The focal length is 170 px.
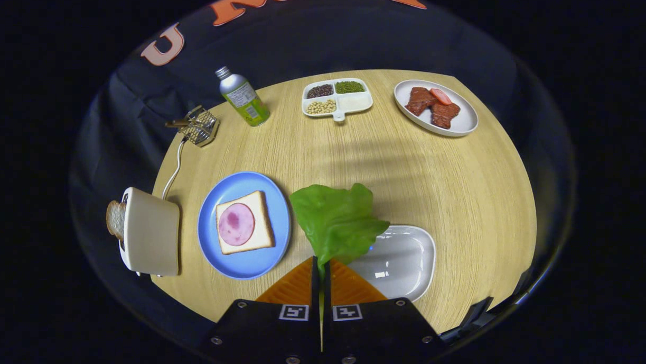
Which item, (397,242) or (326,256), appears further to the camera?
(397,242)

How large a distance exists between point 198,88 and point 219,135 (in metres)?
0.483

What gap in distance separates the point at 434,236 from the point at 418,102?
0.294 metres

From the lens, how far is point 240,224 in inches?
10.04

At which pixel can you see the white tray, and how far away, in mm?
(407, 256), 193 mm

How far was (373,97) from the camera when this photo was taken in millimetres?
343

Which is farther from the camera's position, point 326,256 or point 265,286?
point 265,286

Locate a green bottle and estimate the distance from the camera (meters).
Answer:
[243, 98], 0.297 meters

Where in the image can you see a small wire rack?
(198,125)

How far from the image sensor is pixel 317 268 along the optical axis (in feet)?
0.384

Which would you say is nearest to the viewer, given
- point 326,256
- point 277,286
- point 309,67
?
point 277,286

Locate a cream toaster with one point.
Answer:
(151,230)

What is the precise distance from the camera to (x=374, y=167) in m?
0.272

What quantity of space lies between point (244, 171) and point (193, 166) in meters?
0.261

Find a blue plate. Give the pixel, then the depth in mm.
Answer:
[243, 256], 244 mm

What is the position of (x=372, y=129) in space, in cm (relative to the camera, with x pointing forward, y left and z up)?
(30.6, -9.3, 11.5)

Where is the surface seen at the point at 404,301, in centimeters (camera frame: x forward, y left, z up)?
(6.1, -4.2, -6.9)

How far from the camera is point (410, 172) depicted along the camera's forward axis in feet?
0.833

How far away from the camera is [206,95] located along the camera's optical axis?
609 mm

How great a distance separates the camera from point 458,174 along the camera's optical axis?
0.752 ft

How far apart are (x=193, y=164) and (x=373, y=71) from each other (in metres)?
0.610

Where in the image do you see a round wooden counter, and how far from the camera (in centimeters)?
[349,161], 28.7 centimeters

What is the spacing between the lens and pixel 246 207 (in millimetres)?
265
